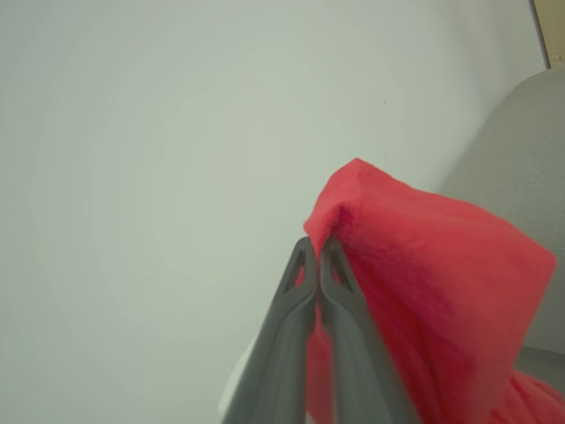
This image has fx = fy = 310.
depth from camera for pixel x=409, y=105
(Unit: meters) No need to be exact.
0.73

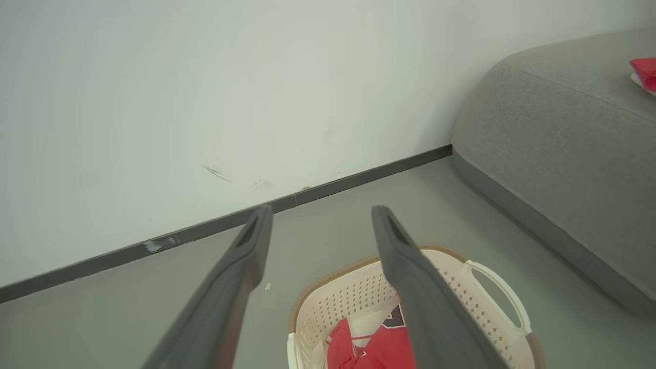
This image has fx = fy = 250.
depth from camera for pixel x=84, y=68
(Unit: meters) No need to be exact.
0.32

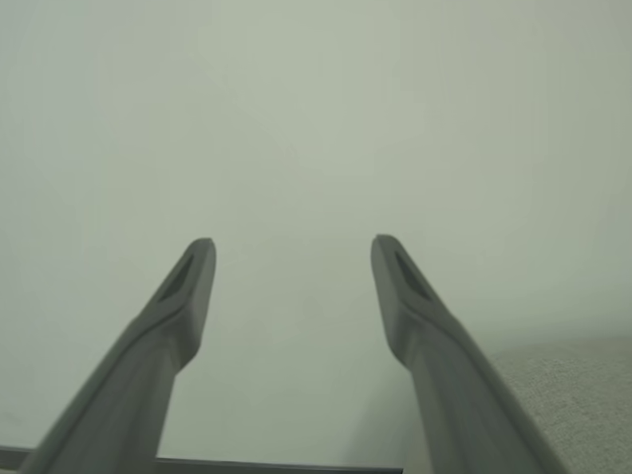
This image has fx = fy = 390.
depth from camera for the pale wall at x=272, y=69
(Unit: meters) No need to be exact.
0.29

